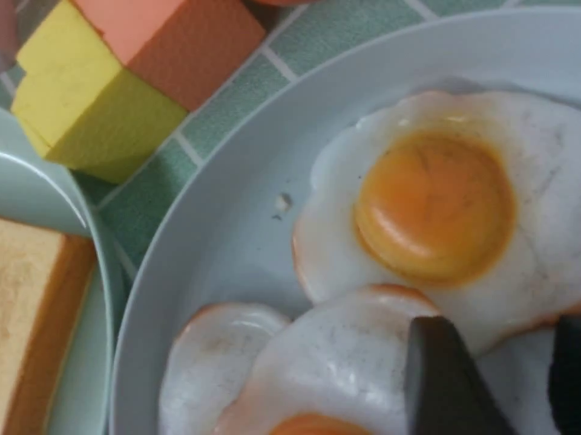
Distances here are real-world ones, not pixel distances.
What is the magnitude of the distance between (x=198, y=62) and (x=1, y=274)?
8.8 centimetres

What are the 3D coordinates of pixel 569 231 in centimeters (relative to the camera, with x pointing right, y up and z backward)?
(6.4, -0.3, -12.8)

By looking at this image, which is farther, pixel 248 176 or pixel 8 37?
pixel 8 37

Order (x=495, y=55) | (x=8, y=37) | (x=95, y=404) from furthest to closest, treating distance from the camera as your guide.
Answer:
(x=8, y=37)
(x=95, y=404)
(x=495, y=55)

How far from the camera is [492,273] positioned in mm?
130

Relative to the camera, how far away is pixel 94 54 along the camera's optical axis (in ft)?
0.50

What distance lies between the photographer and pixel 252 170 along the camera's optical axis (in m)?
0.15

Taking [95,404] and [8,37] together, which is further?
[8,37]

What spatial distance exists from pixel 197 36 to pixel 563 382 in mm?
125

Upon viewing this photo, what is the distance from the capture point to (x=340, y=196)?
148mm

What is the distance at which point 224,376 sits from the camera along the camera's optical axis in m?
0.15

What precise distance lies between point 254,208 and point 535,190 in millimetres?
73

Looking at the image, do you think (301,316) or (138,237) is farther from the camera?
(138,237)

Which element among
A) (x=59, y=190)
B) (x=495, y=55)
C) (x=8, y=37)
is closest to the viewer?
(x=495, y=55)

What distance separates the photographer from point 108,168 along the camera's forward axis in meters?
0.17

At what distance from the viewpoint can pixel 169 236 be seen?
15.3 centimetres

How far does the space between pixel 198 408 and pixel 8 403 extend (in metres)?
0.06

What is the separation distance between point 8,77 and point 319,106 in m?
0.13

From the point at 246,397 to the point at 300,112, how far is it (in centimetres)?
7.8

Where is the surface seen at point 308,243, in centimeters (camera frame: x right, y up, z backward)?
(0.5, -0.7, -15.1)

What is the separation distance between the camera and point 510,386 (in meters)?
0.13

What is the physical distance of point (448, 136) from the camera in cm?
14.0

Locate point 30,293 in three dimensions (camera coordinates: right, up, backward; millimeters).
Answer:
(-77, -23, -162)
